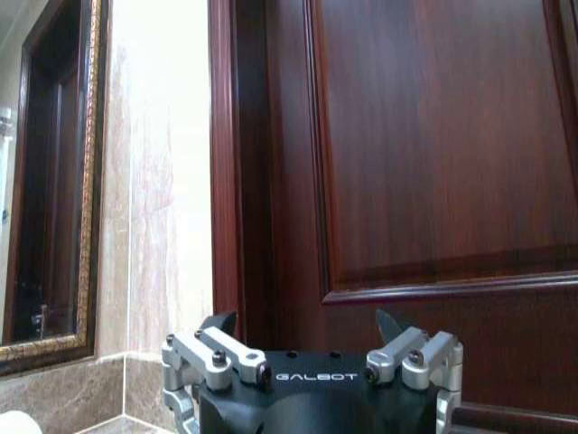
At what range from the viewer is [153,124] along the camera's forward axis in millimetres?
870

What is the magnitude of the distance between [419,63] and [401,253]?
0.863ft

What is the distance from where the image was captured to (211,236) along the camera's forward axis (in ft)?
2.08

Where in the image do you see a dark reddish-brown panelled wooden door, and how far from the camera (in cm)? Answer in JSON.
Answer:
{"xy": [433, 146], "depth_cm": 51.5}

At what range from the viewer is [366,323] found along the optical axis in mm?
556

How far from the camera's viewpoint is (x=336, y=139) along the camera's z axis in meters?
0.63

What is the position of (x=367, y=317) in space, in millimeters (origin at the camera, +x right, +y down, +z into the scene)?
(142, 138, 556)

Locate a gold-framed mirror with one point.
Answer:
(54, 182)

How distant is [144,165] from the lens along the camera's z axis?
2.873 feet

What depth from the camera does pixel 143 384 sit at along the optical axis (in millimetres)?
744

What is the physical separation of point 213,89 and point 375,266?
0.46 meters

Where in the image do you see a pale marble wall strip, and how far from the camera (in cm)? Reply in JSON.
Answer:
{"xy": [167, 182], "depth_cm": 80.2}

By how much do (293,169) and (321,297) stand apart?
0.742 ft

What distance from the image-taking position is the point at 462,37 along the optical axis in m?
0.50

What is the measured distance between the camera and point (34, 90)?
165.5 cm

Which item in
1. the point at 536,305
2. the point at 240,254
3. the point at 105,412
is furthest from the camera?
the point at 105,412

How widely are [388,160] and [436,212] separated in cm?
11.2

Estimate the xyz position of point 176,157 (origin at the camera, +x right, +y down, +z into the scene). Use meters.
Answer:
(-0.309, -0.124, 0.790)

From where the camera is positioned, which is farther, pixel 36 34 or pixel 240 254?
pixel 36 34

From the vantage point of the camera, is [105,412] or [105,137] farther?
[105,137]
